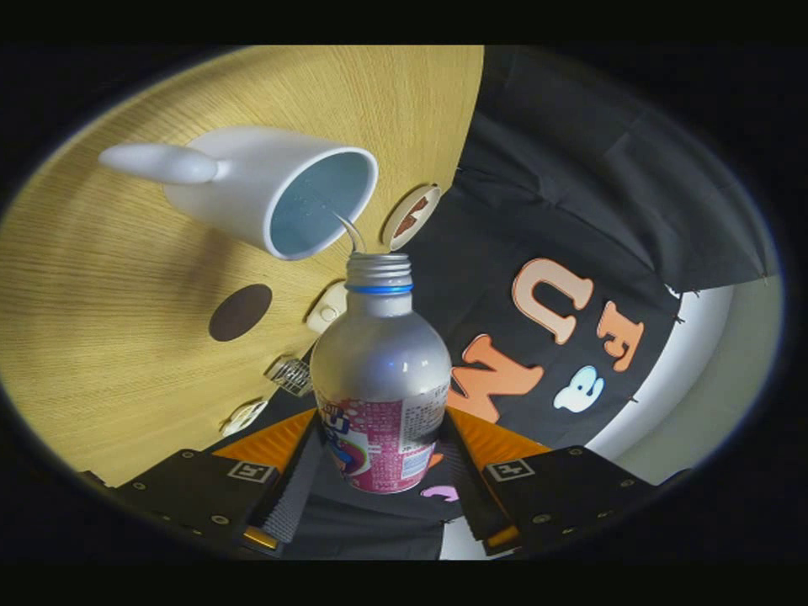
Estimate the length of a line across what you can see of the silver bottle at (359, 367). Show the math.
Physical span: about 6.3 cm
Opposite edges: (311, 356), (448, 387)
Span in the image = sqrt((448 - 311)^2 + (387 - 356)^2) = 140 px
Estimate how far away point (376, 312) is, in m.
0.112
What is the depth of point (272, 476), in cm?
7.0
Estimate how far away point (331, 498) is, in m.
0.650
